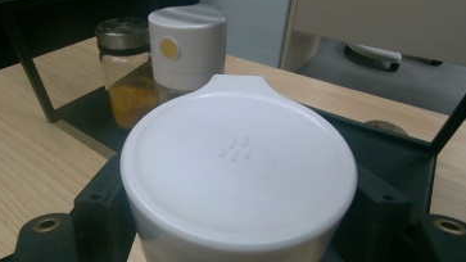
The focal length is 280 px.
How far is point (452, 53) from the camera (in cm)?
111.8
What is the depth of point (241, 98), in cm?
8.0
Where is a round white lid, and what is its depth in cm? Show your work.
Location: (239, 168)
Edges: (150, 113), (328, 228)
Apparent span = √((328 − 150)² + (228 − 113)²) = 212 px
Real span ≈ 5.0 cm
Distance = focal length × real span / apparent span = 280 × 5.0 / 212 = 6.6 cm
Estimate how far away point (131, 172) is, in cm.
6.1
